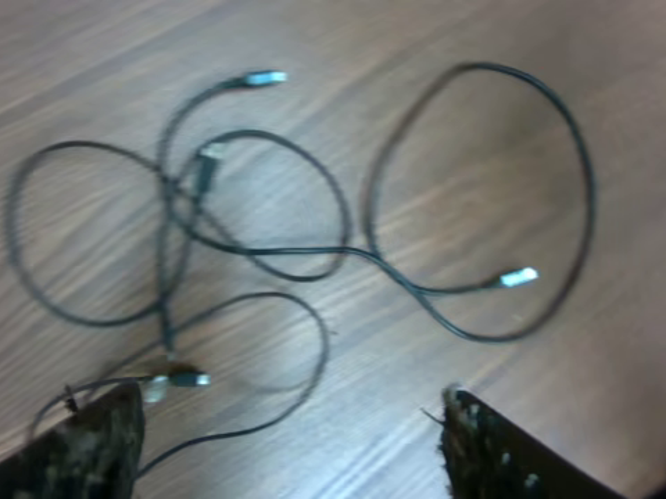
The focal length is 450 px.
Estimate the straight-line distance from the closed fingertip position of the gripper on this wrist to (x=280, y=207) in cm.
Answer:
28.4

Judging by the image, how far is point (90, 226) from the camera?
0.334 metres

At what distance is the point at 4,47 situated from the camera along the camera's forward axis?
318 mm

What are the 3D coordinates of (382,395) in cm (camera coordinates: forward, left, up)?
(39.3, -4.2, -12.6)

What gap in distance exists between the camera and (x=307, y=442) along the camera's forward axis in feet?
1.241

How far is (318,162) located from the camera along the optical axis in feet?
1.228

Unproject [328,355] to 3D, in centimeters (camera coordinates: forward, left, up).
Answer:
(38.0, 0.5, -8.9)

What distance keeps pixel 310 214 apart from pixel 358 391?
6.18 inches

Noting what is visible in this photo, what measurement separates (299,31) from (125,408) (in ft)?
1.163

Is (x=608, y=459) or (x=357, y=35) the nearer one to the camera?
(x=357, y=35)

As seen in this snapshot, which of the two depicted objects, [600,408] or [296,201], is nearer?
[296,201]

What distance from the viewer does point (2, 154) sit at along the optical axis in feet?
1.046

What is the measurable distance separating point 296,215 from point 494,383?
0.773 ft

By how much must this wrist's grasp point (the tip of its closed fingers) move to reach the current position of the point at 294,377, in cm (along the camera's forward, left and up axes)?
(28.0, 2.4, -7.3)

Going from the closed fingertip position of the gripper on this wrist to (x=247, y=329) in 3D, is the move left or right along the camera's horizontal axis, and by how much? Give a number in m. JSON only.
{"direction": "left", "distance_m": 0.062}

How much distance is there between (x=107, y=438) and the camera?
0.074m

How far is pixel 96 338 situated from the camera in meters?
0.337

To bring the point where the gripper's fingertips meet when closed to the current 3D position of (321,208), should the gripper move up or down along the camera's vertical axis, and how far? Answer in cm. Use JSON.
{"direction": "up", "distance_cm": 6.8}

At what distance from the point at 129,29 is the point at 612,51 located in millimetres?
429

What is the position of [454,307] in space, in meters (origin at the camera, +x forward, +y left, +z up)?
(0.406, -0.106, -0.051)

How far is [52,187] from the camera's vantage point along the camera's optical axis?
0.327m

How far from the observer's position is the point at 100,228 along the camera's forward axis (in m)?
0.336

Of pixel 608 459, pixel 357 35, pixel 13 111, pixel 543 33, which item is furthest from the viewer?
pixel 608 459

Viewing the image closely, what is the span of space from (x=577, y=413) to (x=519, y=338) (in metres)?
0.098

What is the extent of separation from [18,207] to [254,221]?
178 millimetres

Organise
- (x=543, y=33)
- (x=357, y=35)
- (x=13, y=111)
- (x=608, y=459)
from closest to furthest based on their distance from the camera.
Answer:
(x=13, y=111)
(x=357, y=35)
(x=543, y=33)
(x=608, y=459)

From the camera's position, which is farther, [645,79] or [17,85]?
[645,79]
